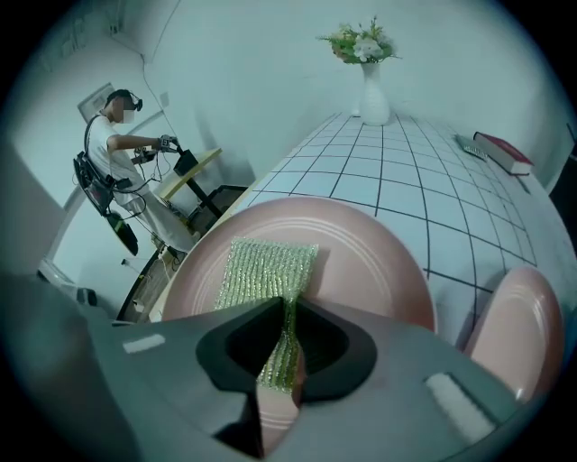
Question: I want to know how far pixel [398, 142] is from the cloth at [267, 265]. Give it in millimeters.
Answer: Around 405 millimeters

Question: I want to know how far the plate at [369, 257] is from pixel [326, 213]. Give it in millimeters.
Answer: Around 62 millimeters

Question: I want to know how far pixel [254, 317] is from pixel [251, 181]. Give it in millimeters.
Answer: Around 1637 millimeters

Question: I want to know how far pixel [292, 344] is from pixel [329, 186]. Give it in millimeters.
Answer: Around 213 millimeters

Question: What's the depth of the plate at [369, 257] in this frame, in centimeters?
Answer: Around 11.5 centimeters

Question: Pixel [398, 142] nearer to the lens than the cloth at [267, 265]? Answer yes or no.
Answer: No

